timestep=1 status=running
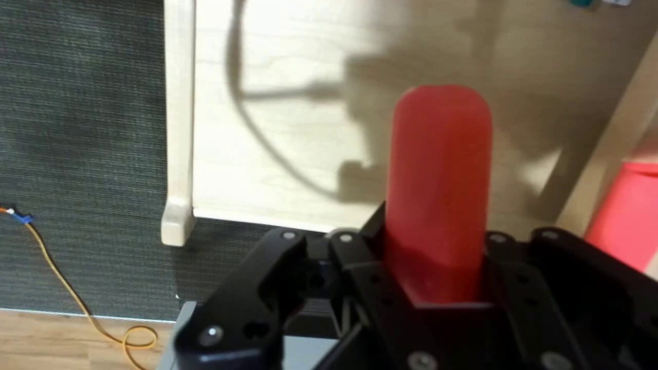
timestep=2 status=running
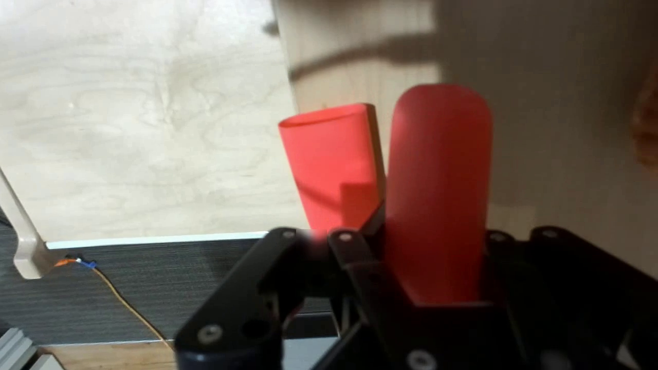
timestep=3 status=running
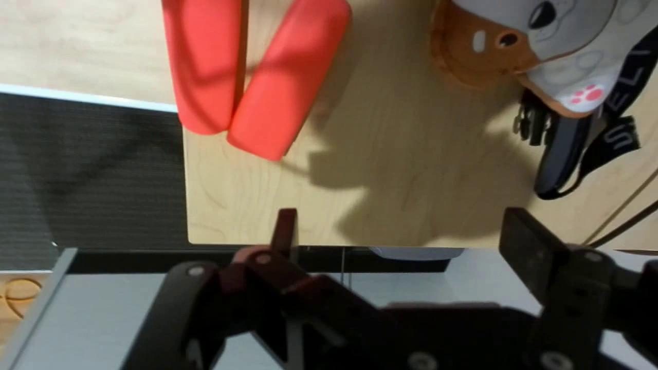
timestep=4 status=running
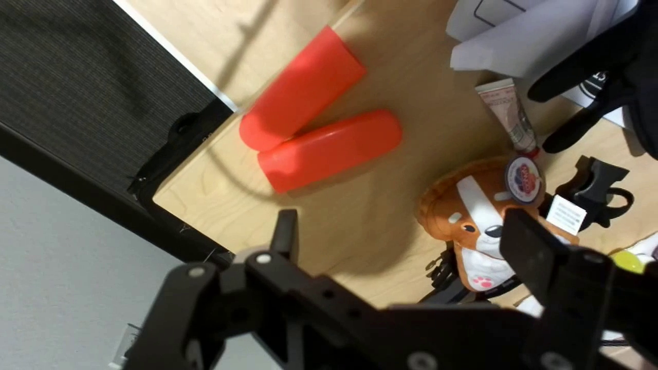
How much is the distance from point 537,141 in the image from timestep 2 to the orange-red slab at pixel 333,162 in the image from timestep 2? That's roughly 10.3 centimeters.
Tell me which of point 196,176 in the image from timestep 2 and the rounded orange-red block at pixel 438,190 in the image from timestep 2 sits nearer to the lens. Pretty sure it's the rounded orange-red block at pixel 438,190 in the image from timestep 2.
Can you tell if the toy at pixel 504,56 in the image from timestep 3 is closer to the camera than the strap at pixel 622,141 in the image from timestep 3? Yep.
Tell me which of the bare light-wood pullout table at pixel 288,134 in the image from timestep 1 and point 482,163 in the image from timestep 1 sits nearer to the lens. Point 482,163 in the image from timestep 1, by the look of it.
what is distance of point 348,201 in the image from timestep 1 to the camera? 31.5 centimeters.
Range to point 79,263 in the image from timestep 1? 121.0 centimeters.
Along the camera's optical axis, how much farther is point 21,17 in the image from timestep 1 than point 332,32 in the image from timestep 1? Point 21,17 in the image from timestep 1 is farther by 61.6 centimeters.
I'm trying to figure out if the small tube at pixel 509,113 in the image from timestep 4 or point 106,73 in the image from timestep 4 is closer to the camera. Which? The small tube at pixel 509,113 in the image from timestep 4, I think.
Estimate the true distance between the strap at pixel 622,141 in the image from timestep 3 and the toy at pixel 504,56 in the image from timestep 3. Straight line: 16.0 centimeters.
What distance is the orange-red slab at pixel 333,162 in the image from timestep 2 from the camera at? It's about 18.0 centimeters away.
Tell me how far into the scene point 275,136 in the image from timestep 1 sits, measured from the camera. 28.5 centimeters from the camera.
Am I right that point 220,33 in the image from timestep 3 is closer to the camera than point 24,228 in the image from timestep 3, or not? Yep.
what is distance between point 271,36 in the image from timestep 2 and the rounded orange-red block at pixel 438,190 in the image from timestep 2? Around 17.4 centimeters.
